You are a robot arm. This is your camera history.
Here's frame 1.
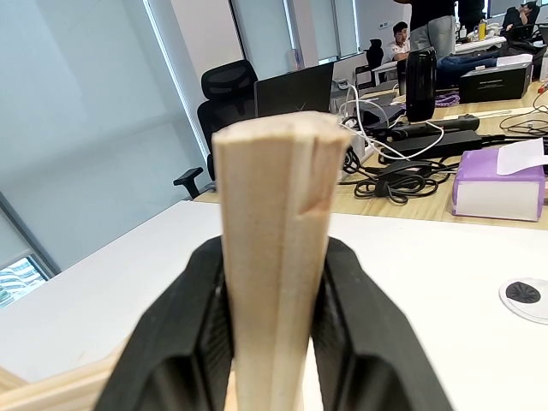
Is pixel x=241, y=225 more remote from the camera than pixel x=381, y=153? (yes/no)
No
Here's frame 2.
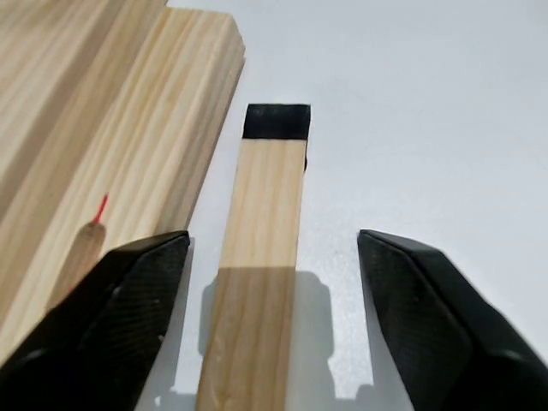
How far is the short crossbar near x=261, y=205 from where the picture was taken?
Looks like 0.099 metres.
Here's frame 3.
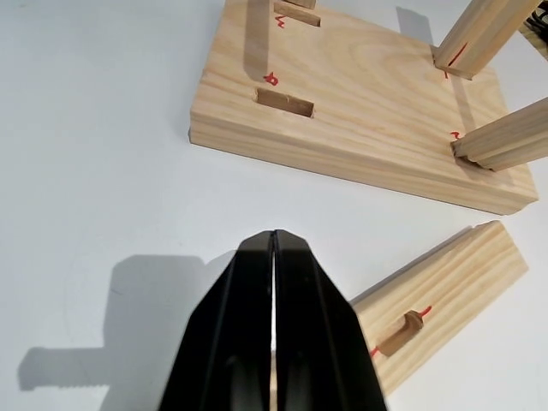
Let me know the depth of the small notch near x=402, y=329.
Around 0.140 metres.
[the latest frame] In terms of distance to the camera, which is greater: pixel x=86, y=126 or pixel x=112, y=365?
I'd go with pixel x=86, y=126.
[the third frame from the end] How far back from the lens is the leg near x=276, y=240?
0.060 metres from the camera.
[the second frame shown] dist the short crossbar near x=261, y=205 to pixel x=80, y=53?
Close to 0.104 metres.
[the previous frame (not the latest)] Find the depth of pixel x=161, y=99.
It's roughly 0.109 metres from the lens.
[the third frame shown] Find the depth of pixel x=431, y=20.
About 0.292 metres from the camera.
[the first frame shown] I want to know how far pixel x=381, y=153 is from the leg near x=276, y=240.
Around 0.639 metres.
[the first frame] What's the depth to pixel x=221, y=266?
0.070 metres from the camera.
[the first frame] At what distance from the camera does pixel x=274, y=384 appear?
Around 0.083 metres.
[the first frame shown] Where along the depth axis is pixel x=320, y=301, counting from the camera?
That's 0.067 metres.
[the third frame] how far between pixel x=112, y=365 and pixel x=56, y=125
It comes to 0.132 metres.
